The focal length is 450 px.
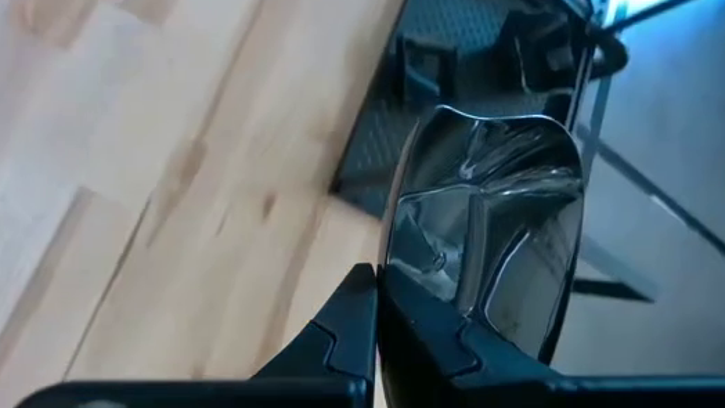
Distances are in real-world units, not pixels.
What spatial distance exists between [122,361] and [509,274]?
0.908ft

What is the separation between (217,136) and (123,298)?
0.136 metres

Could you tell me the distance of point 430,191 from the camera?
0.130 metres

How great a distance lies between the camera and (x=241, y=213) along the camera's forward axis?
1.144ft

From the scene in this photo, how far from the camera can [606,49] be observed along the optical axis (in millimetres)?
564

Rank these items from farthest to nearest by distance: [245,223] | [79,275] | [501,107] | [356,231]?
[501,107] > [356,231] > [245,223] > [79,275]

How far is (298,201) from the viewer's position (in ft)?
1.227

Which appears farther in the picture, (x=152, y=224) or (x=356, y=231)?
(x=356, y=231)

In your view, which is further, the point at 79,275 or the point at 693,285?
the point at 693,285

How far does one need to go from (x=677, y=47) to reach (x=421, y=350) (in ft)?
9.906

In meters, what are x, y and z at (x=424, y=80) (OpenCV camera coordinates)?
(0.059, -0.118, 0.438)

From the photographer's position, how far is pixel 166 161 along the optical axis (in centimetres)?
32.5

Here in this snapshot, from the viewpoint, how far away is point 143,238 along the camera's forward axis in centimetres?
31.2

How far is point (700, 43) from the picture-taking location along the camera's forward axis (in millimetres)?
2579

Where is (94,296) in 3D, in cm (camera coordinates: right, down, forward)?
(-18.1, 6.3, 29.4)

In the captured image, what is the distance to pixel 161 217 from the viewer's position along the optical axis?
319mm

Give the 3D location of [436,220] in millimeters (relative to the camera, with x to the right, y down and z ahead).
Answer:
(21, 5, 131)

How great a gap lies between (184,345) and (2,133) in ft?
0.605

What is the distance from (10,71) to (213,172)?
143mm

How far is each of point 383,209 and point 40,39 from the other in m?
0.287

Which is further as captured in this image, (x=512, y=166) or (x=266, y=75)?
(x=266, y=75)

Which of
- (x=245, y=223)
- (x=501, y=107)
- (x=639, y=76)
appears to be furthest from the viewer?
(x=639, y=76)

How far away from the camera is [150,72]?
323mm
